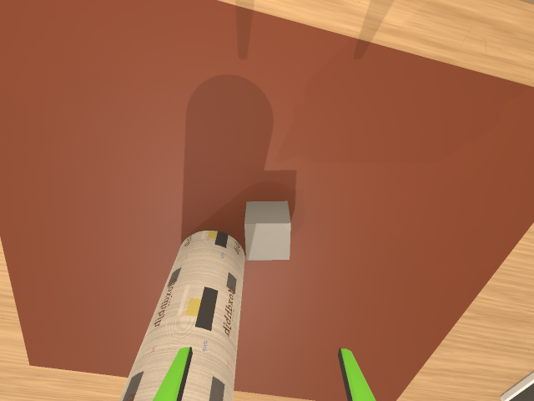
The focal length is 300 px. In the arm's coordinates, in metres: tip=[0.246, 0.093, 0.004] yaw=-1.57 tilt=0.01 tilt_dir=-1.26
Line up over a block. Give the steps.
Block: pixel (267, 230)
Spot straight below the gripper: (264, 228)
Offset right in the image: about 0.001 m
Offset up in the image: about -0.002 m
Image right, in the arm's axes = (cos(yaw), sin(yaw)) = (cos(-1.57), sin(-1.57)) = (0.001, -1.000)
Image up, in the arm's axes = (-sin(yaw), cos(yaw)) = (1.000, 0.001)
Move = offset right * image right + offset up * image up = 0.001 * (0.001, -1.000) + (-0.002) * (1.000, 0.001) = (-0.002, -0.001) m
New position = tip + move = (0.246, 0.093) + (-0.002, -0.001) = (0.244, 0.092) m
Length of the move = sqrt((-0.002)^2 + (-0.001)^2) = 0.002 m
Already lined up (within 0.02 m)? 0.002 < 0.02, so yes
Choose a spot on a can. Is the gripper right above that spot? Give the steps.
Can: pixel (194, 322)
Spot straight below the gripper: (264, 228)
Offset right in the image: about -0.037 m
Offset up in the image: about -0.020 m
Image right, in the arm's axes = (cos(yaw), sin(yaw)) = (cos(-1.57), sin(-1.57)) = (0.001, -1.000)
Image up, in the arm's axes = (-sin(yaw), cos(yaw)) = (1.000, 0.001)
Move = offset right * image right + offset up * image up = -0.037 * (0.001, -1.000) + (-0.020) * (1.000, 0.001) = (-0.020, 0.037) m
New position = tip + move = (0.246, 0.093) + (-0.020, 0.037) = (0.226, 0.130) m
Length of the move = sqrt((-0.020)^2 + 0.037^2) = 0.042 m
Lined up (within 0.02 m)? 0.042 >= 0.02, so no
